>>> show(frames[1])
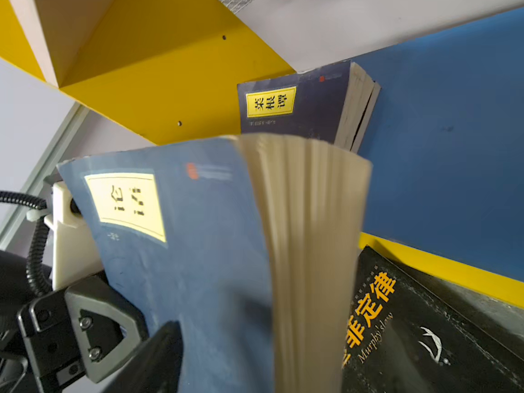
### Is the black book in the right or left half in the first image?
right

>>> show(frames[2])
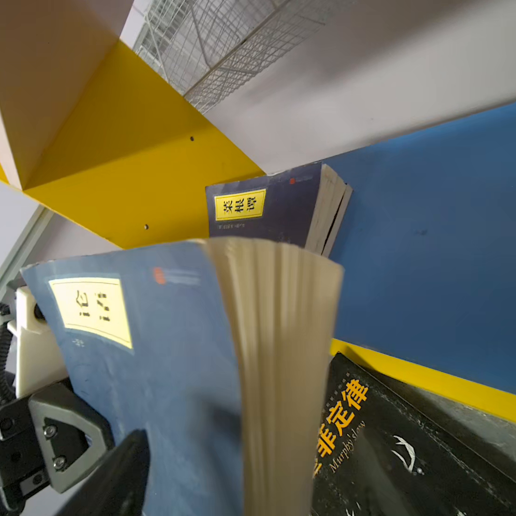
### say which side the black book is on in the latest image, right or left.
right

